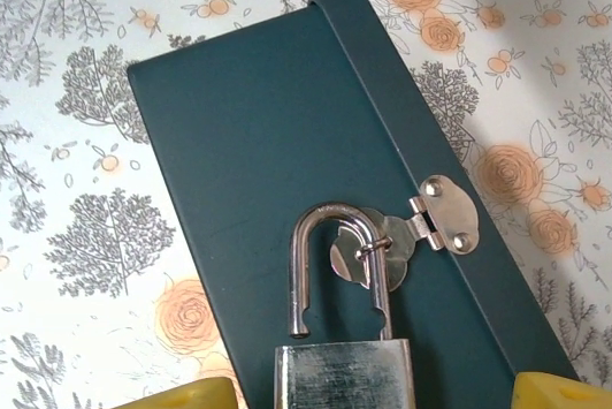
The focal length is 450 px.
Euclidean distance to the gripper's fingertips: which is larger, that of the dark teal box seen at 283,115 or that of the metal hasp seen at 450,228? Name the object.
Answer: dark teal box
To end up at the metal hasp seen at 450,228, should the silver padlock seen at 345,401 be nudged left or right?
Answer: right
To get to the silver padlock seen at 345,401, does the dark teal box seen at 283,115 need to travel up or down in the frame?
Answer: down
